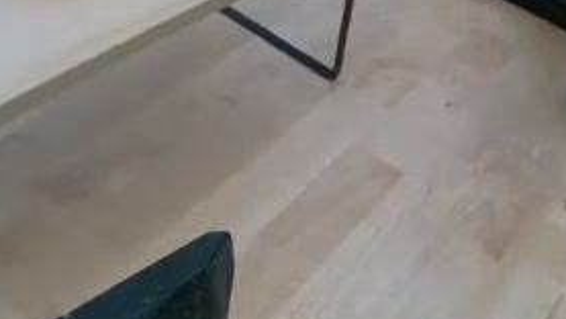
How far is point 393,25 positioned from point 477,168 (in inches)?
7.50

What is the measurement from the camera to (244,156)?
506mm

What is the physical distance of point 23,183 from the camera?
0.47 meters

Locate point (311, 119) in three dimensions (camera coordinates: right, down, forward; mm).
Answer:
(25, -33, 538)

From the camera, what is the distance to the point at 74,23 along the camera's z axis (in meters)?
0.36

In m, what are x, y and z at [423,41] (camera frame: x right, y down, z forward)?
(0.137, -0.113, 0.623)

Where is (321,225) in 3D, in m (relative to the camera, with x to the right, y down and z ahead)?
(0.029, 0.046, 0.467)

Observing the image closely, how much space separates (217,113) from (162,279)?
0.45 meters

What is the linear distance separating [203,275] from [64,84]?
0.27 meters

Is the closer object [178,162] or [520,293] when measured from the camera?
[520,293]

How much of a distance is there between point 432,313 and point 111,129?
0.889 ft

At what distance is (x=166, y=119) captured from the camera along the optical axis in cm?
52.6

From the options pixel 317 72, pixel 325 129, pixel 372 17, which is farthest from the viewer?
pixel 372 17

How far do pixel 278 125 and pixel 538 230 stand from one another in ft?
0.71

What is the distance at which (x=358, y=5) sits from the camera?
0.65 meters

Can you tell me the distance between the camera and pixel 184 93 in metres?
0.55

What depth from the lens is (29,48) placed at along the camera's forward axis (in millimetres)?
341

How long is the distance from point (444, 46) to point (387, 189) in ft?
0.65

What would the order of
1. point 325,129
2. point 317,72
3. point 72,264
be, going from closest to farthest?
point 72,264 → point 325,129 → point 317,72

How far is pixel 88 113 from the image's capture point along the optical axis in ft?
1.72

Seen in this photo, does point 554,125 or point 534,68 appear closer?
point 554,125

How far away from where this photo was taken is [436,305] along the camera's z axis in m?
0.43
